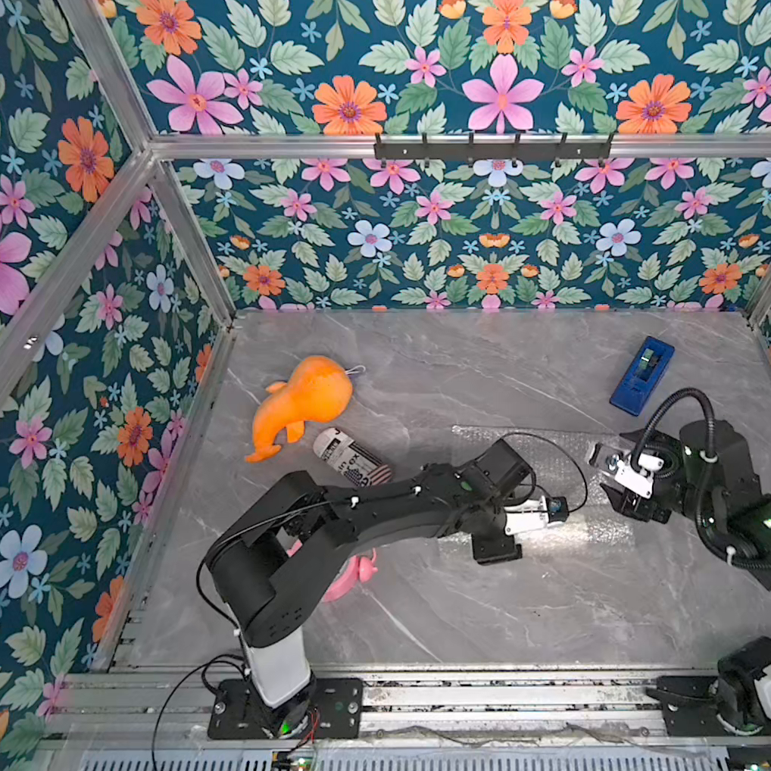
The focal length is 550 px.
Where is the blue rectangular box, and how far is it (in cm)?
(639, 383), 104.1 cm
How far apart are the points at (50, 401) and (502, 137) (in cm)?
79.8
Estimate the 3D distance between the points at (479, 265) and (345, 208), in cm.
29.6
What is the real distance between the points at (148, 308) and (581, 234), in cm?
82.9
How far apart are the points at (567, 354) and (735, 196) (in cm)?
43.3
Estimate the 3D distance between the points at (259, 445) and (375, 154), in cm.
54.8
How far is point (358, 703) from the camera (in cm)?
75.5
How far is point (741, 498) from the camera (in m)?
0.594
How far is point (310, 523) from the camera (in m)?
0.516
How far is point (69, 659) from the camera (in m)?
0.792
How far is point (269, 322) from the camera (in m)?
1.227
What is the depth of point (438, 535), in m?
0.639
